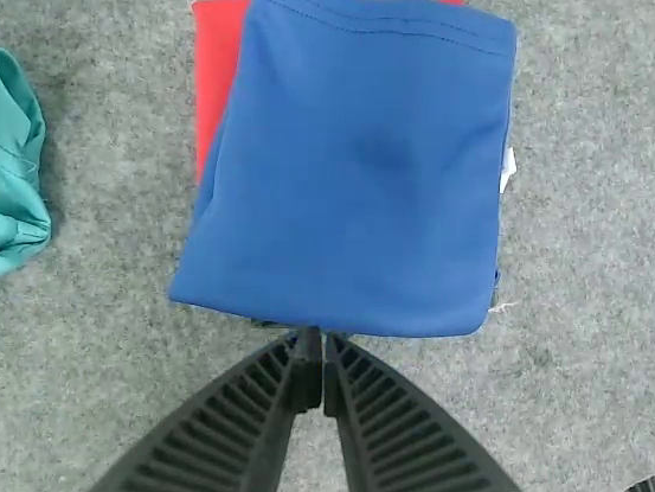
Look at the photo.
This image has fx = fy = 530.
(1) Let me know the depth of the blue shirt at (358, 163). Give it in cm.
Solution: Approx. 25.4 cm
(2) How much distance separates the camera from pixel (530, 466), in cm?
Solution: Approx. 33.0 cm
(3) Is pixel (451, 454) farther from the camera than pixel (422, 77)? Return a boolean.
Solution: False
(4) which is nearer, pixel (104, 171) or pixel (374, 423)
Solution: Pixel (374, 423)
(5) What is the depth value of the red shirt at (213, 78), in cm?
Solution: Approx. 28.4 cm
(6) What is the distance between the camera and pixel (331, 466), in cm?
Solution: Approx. 30.4 cm
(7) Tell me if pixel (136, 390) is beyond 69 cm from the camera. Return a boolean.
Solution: False
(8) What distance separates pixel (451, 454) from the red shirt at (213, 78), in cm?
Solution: Approx. 24.3 cm
